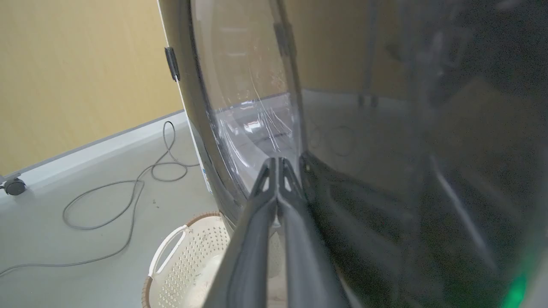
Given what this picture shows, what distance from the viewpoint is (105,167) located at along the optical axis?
0.884 meters

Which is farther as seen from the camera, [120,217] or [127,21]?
[127,21]

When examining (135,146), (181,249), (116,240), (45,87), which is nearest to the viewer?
(181,249)

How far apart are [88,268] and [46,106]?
607 mm

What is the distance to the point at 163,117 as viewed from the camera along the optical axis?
1080 millimetres

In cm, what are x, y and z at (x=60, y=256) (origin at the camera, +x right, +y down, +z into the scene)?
(-61.9, 30.3, 57.0)

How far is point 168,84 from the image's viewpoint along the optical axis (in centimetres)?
102.4

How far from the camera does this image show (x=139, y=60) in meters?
0.892

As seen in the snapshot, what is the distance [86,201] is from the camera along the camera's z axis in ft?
2.419

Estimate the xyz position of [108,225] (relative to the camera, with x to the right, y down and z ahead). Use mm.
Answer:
(-534, 238, 658)

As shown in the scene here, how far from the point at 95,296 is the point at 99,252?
0.132 meters

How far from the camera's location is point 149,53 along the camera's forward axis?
90.9cm

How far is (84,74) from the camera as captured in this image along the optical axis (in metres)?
0.771

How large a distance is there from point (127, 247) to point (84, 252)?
127 mm

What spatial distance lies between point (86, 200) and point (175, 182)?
31.6 centimetres

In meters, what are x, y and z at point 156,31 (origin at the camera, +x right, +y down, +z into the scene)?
(-0.511, -0.530, 0.893)

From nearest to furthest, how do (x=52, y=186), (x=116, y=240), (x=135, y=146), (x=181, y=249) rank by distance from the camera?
(x=181, y=249), (x=116, y=240), (x=52, y=186), (x=135, y=146)

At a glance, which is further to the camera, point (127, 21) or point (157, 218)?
point (127, 21)

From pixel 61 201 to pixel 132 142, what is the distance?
37.4 centimetres

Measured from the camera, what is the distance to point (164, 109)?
1062mm

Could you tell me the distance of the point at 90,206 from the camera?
716 millimetres

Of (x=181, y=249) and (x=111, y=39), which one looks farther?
(x=111, y=39)

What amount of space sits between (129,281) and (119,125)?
697 millimetres
